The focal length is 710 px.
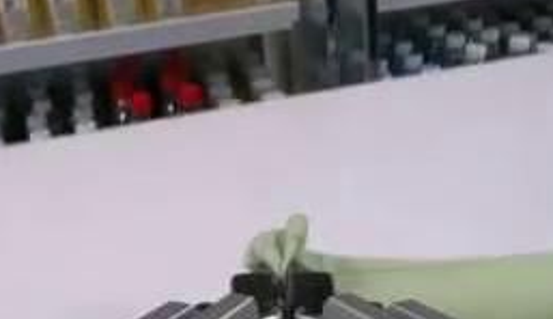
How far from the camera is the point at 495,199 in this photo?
0.390m

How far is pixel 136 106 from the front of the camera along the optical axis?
1045 millimetres

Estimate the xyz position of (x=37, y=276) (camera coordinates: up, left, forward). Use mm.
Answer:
(-58, 119, 350)

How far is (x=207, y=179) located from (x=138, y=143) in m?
0.072

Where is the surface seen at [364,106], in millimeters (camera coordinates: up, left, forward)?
(38, -61, 503)

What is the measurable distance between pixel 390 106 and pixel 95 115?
0.710 m

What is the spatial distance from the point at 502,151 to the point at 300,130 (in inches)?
5.04

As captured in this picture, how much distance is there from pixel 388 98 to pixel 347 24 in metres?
0.468

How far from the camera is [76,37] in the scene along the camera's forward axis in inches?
37.69

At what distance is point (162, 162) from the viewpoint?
448 millimetres

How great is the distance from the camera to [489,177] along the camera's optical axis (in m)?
0.409

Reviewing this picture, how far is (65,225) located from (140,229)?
0.044 metres

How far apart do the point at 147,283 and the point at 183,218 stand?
5.6 cm

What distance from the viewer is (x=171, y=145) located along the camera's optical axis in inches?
18.46

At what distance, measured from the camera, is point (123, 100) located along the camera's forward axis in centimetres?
106.3

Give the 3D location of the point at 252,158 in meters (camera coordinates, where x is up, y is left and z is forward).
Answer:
(0.001, 0.016, 0.445)

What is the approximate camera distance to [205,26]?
999 mm

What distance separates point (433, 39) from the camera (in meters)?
1.248
